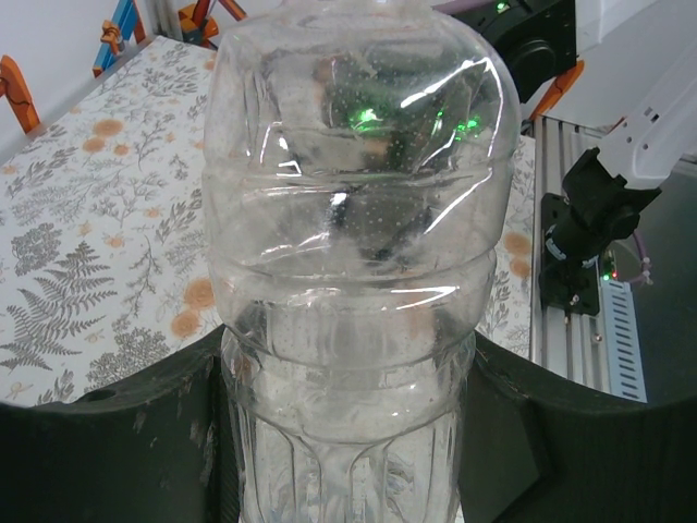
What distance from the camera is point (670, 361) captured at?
1.627 feet

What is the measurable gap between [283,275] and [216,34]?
2.962 feet

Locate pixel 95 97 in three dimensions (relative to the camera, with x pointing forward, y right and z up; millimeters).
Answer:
(657, -387, 256)

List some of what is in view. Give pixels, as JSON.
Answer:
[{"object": "bottle", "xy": [359, 218]}]

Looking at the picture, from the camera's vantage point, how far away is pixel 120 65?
2.373ft

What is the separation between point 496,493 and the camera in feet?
0.277

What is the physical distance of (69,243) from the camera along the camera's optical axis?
49.7 cm

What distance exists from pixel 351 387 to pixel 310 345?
13 mm

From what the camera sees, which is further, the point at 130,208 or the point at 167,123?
the point at 167,123

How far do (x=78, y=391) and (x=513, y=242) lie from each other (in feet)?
1.755

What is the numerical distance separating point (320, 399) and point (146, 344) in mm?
407

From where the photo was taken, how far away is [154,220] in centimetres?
53.0

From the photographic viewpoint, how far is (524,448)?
0.230 ft

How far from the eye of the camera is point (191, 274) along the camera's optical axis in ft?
1.614

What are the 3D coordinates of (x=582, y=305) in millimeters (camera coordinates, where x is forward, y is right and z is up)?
(518, 291, -53)

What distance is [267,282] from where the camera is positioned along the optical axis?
7.8 centimetres

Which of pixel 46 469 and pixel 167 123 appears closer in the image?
pixel 46 469

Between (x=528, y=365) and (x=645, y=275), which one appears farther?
(x=645, y=275)
